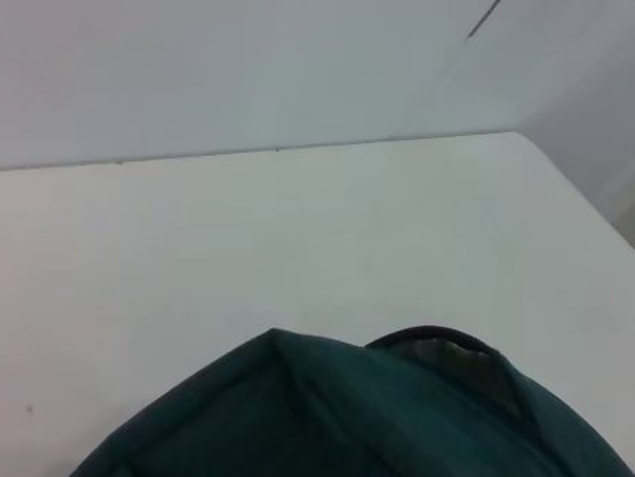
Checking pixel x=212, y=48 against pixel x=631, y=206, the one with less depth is pixel x=212, y=48.
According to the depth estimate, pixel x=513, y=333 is 60 cm from the camera.
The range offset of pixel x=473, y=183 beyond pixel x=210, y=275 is 26 cm.
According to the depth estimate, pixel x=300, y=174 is 58 cm from the camera.
